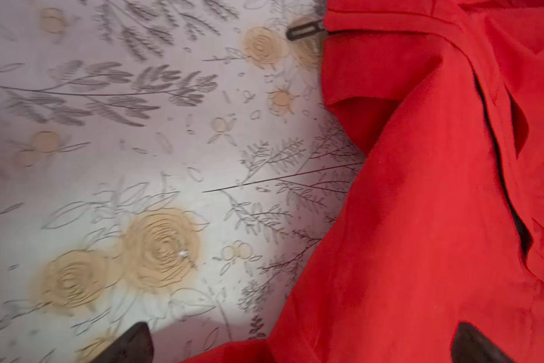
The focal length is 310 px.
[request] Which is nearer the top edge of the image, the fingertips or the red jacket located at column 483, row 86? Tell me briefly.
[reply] The red jacket located at column 483, row 86 is nearer the top of the image than the fingertips.
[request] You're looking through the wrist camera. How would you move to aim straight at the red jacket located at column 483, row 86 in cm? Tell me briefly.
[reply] Approximately 11.6 cm right and 3.5 cm up.
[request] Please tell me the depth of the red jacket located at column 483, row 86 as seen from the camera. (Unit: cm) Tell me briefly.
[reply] Around 20.5 cm.
